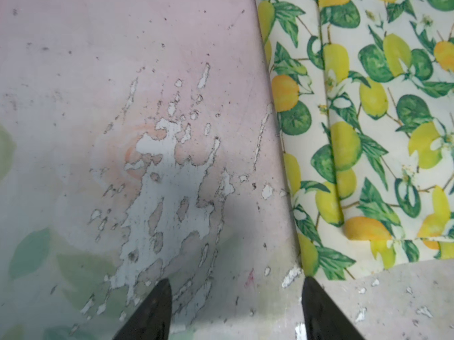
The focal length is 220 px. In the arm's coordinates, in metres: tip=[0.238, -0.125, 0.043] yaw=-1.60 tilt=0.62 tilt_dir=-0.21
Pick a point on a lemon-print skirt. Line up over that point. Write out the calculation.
Lemon-print skirt: at (427, 94)
Where the gripper would land: (225, 260)
Offset right in the image ≈ 0.123 m
Offset up in the image ≈ 0.092 m
Image right, in the arm's axes = (cos(yaw), sin(yaw)) = (cos(-1.60), sin(-1.60)) = (-0.029, -1.000)
Image up, in the arm's axes = (-sin(yaw), cos(yaw)) = (1.000, -0.029)
Move = offset right × image right + offset up × image up = 0.123 × (-0.029, -1.000) + 0.092 × (1.000, -0.029) = (0.088, -0.126) m
Goal = tip + move = (0.238, -0.125) + (0.088, -0.126) = (0.326, -0.251) m
Distance to move = √(0.088² + (-0.126)²) = 0.154 m
Already lined up (within 0.02 m)? 0.154 ≥ 0.02, so no
